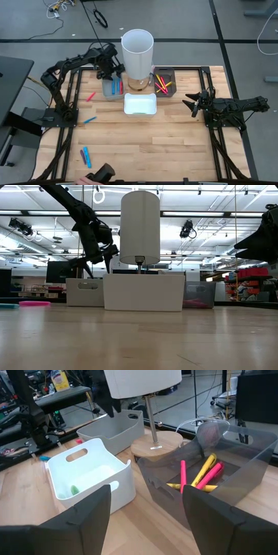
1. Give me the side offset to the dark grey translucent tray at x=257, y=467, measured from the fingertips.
18.1 cm right
